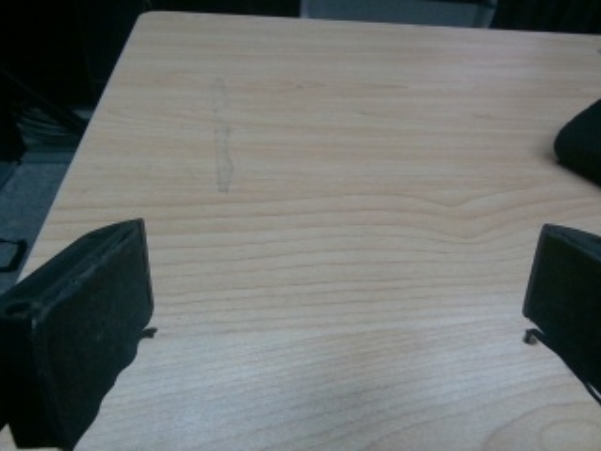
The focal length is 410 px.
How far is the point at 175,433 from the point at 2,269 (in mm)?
879

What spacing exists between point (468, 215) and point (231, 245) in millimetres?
125

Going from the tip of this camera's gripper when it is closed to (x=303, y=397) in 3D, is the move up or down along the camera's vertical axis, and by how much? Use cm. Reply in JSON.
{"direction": "down", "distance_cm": 4.9}

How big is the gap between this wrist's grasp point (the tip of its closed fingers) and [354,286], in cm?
6.2

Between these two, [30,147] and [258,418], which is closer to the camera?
[258,418]

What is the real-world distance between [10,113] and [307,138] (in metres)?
1.070

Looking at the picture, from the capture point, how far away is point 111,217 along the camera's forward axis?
0.191 metres

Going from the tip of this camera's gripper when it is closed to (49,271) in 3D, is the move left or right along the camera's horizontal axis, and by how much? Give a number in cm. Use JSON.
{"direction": "left", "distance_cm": 5.1}

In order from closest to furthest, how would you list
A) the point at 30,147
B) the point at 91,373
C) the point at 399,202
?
the point at 91,373, the point at 399,202, the point at 30,147

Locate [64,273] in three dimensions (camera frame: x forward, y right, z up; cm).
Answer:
(6.6, -3.8, -0.8)

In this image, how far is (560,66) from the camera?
1.427ft

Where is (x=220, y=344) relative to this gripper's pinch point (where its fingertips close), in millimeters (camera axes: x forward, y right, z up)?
(32, -38, -35)

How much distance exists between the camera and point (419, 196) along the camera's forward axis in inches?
8.85

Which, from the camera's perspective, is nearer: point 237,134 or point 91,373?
point 91,373

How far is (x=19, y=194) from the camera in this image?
974 millimetres

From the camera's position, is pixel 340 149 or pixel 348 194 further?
pixel 340 149

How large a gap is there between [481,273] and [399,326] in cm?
5.3

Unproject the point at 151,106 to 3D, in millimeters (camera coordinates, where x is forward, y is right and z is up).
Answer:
(280, -103, 82)

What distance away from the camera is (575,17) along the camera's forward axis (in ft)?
4.629

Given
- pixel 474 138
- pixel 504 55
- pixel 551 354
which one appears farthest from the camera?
pixel 504 55

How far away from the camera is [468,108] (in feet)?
1.062

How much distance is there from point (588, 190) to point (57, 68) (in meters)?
1.225

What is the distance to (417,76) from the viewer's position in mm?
371

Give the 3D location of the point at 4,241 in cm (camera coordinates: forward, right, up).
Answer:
(86.0, -62.9, -3.4)

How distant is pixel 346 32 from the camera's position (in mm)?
459

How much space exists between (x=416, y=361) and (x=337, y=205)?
0.300ft

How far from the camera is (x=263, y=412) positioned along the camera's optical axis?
0.129 meters
